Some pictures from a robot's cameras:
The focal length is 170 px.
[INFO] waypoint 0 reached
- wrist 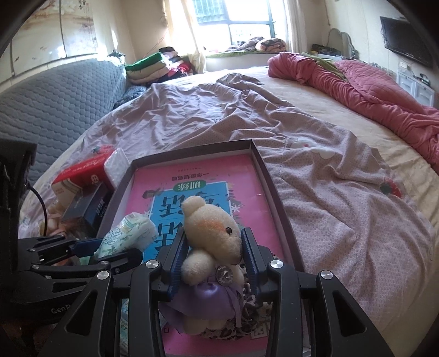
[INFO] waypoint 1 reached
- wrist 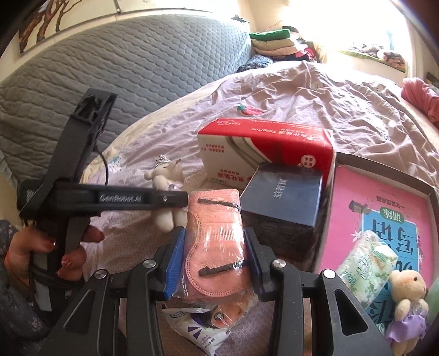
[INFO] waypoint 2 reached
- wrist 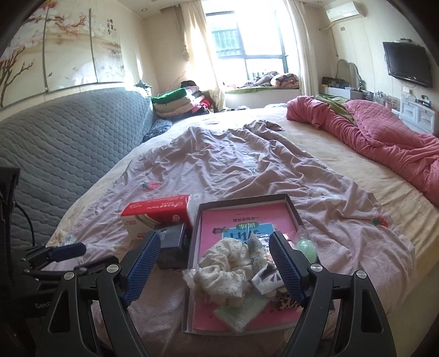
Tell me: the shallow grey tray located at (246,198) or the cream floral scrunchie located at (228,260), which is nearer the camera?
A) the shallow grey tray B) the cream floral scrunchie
B)
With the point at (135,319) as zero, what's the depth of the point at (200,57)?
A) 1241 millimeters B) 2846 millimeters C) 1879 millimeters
C)
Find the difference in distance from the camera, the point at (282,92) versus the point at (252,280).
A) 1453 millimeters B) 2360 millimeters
B)
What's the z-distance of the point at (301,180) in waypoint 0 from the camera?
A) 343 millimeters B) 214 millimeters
B)
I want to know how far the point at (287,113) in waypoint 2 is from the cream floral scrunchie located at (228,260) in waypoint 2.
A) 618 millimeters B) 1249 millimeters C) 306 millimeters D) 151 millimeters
B)
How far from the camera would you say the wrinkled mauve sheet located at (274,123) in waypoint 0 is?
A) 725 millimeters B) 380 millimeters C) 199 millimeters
B)
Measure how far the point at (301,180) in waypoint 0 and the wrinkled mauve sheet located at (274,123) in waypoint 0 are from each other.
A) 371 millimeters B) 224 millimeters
B)
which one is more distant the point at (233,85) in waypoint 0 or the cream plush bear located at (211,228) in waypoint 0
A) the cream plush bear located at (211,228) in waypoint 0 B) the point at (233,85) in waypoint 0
B)
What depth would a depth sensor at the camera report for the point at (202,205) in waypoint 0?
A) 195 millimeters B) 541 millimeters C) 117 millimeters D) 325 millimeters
C)
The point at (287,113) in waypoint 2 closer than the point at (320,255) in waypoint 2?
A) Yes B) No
B)
